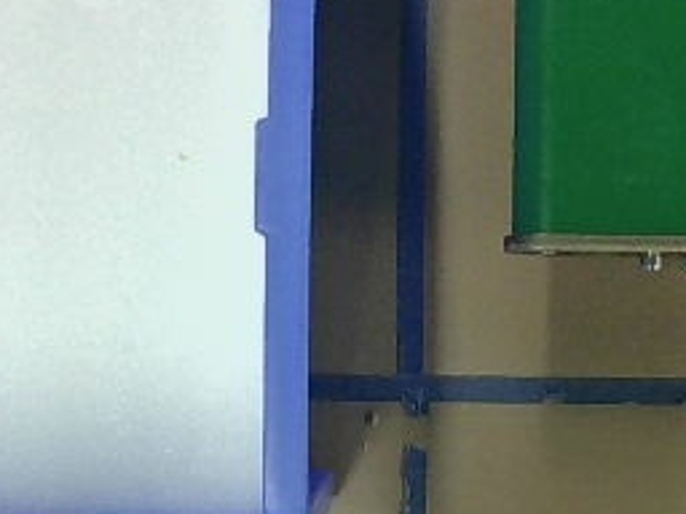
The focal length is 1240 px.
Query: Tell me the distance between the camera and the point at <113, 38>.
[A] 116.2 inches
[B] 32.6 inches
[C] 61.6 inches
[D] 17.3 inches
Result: D
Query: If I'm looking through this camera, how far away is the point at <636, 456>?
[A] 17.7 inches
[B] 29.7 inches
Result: A
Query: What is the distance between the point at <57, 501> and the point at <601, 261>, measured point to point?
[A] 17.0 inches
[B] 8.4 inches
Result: B
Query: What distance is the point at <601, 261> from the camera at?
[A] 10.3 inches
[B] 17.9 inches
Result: B
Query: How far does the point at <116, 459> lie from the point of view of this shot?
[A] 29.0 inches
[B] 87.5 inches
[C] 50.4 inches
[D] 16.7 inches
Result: D
